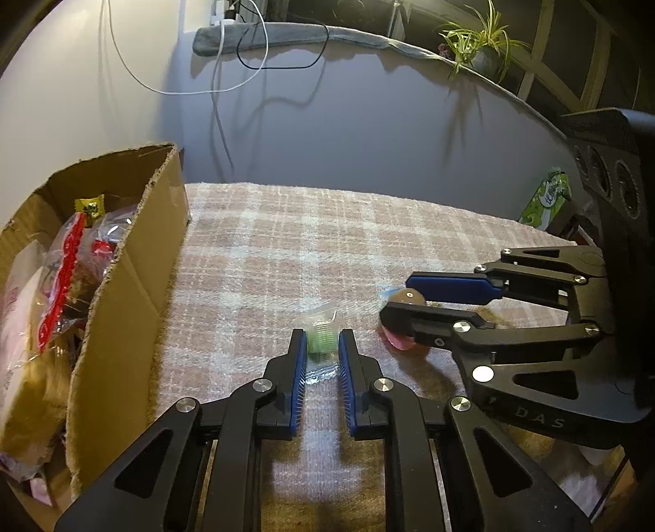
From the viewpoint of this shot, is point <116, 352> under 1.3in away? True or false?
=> false
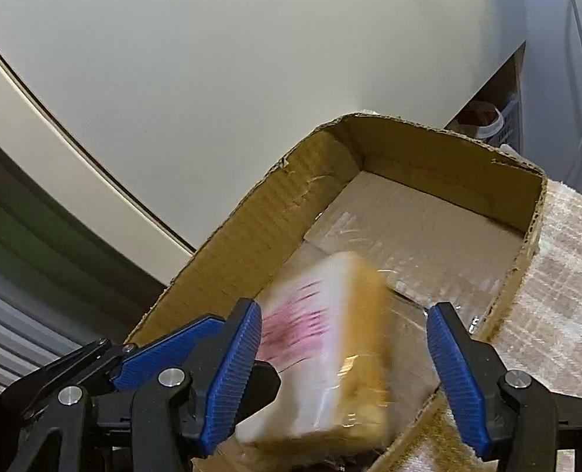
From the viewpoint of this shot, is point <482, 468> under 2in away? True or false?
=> false
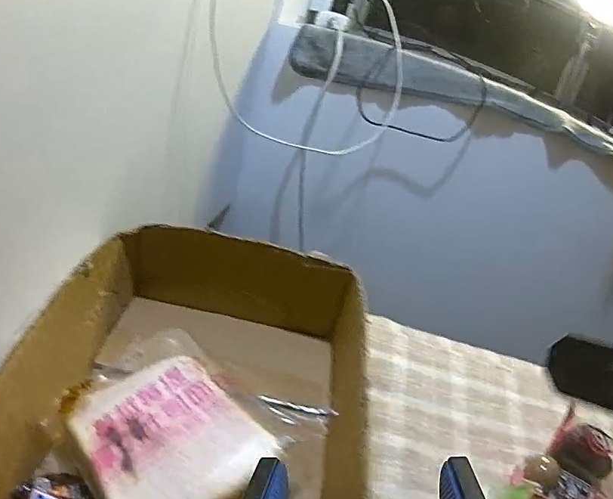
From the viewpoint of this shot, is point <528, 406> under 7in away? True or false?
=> false
